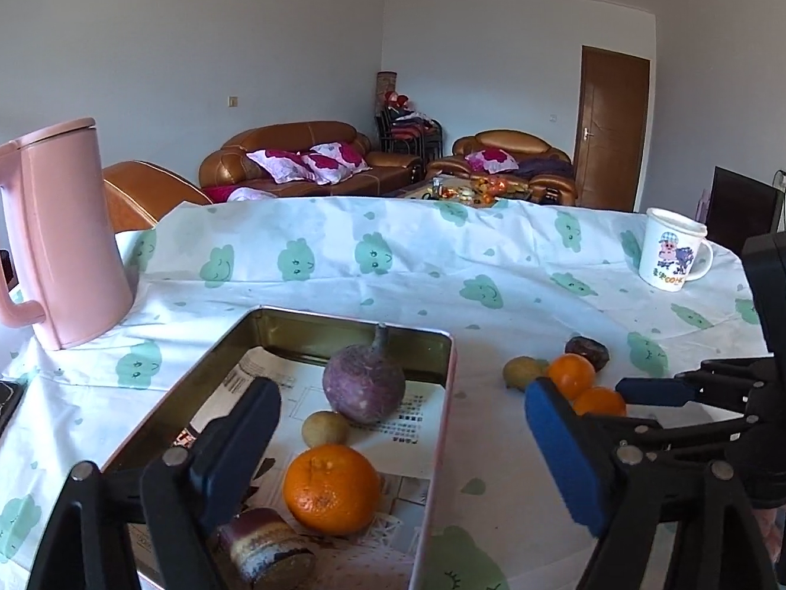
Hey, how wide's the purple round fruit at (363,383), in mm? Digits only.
45
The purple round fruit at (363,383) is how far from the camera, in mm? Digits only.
197
